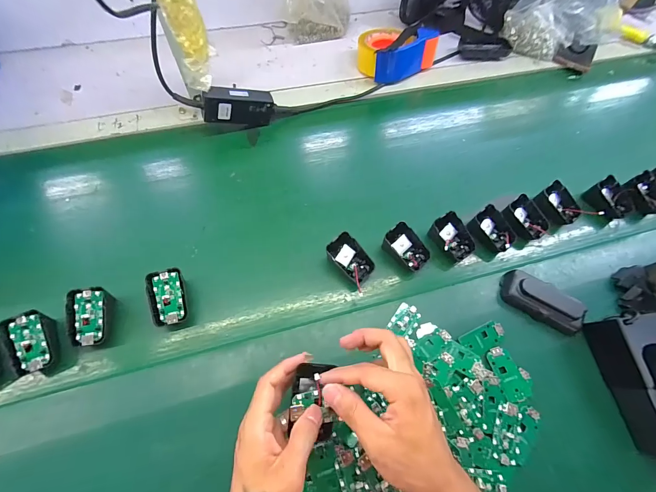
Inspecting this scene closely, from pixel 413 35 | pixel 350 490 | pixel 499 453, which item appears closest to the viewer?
pixel 350 490

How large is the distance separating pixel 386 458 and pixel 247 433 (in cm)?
11.1

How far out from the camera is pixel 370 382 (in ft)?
0.873

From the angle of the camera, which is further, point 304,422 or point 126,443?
point 126,443

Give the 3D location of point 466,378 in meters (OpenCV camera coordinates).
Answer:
(0.169, 0.162, 0.386)

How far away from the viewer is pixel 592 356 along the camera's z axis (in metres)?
0.421

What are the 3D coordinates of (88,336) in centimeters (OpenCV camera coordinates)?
(-28.9, 11.0, 38.2)

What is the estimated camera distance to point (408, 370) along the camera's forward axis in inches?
11.03

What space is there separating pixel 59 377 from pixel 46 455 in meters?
0.081

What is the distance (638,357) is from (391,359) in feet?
1.046

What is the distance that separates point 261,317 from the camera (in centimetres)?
42.3

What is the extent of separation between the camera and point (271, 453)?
0.257 metres

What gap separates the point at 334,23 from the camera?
0.685m

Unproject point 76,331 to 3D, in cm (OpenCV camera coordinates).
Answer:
(-30.4, 10.4, 38.3)

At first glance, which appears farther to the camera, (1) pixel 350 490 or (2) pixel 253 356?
(2) pixel 253 356

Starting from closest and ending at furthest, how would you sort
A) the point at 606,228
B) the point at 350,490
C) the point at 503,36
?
the point at 350,490 < the point at 606,228 < the point at 503,36

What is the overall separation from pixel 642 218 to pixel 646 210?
2.6cm

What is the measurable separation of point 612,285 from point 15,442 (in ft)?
2.575

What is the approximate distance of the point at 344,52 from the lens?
0.692 metres

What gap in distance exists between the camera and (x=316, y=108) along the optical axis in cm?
61.5

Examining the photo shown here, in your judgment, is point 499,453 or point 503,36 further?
point 503,36

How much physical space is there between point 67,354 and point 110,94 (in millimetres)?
490

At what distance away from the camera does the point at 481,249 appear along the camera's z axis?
0.490m
